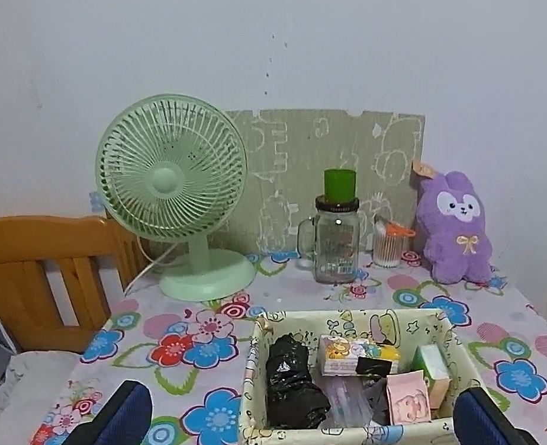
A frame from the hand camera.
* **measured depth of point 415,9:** 22.5 inches
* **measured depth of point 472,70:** 23.7 inches
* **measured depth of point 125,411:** 3.4 inches
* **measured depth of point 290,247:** 29.0 inches
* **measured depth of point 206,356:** 17.2 inches
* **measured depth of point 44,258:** 28.5 inches
